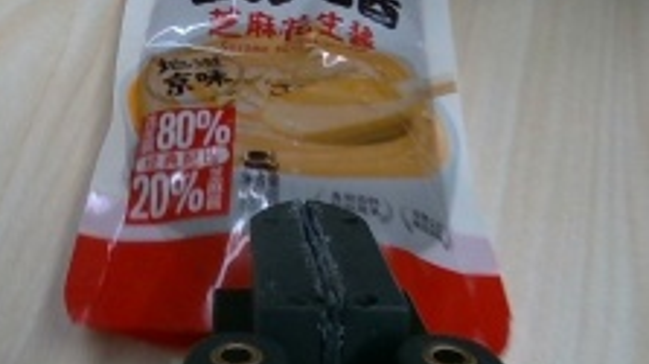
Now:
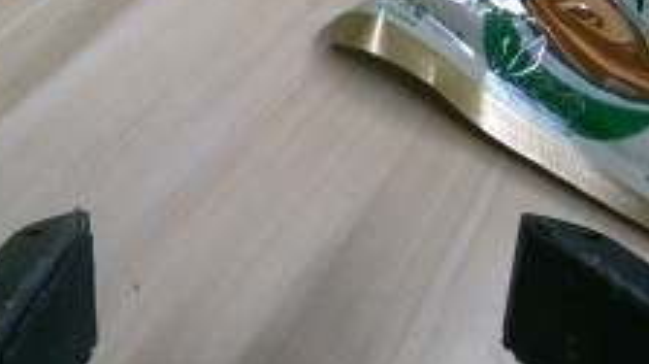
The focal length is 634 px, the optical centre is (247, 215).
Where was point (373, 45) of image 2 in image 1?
out of view
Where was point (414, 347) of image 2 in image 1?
out of view
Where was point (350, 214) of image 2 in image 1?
out of view
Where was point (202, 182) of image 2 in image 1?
out of view
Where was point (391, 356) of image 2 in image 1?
out of view
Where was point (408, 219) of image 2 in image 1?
out of view
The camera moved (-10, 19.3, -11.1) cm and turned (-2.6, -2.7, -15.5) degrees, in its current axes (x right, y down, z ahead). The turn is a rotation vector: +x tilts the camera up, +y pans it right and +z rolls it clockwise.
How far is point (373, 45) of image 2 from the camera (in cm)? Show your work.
Same point in image 1: out of view, so can't triangulate
Depth by eye ≈ 16.2 cm
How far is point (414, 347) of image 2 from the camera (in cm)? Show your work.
Same point in image 1: out of view, so can't triangulate
Depth by eye ≈ 14.5 cm
